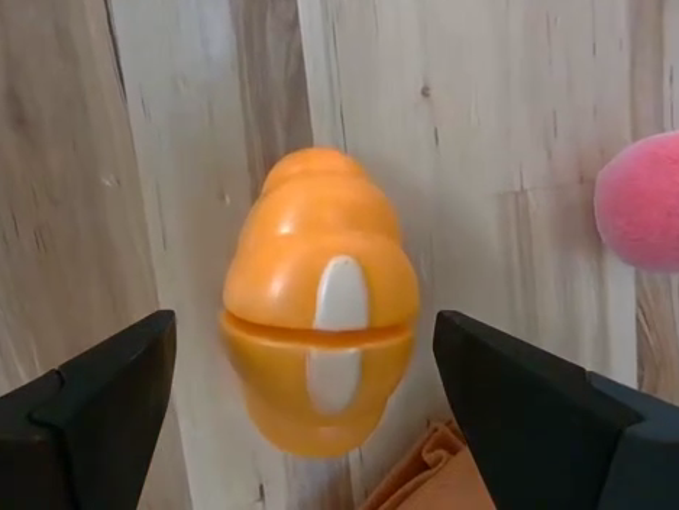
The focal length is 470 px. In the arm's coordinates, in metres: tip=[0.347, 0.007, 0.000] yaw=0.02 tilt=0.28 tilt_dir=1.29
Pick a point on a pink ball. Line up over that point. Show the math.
Pink ball: at (663, 191)
Where the gripper would land: (315, 335)
Gap right in the picture ≈ 0.080 m
Gap up in the picture ≈ 0.032 m
Picture right, in the arm's axes = (cos(yaw), sin(yaw)) = (cos(0.02), sin(0.02)) = (1.000, 0.020)
Picture up, in the arm's axes = (-sin(yaw), cos(yaw)) = (-0.020, 1.000)
Move = gap right · picture right + gap up · picture up = 0.080 · (1.000, 0.020) + 0.032 · (-0.020, 1.000) = (0.079, 0.034) m
Goal = tip + move = (0.347, 0.007) + (0.079, 0.034) = (0.426, 0.041) m
Length of the move = √(0.079² + 0.034²) = 0.086 m
Lined up already (within 0.02 m)? 0.086 ≥ 0.02, so no
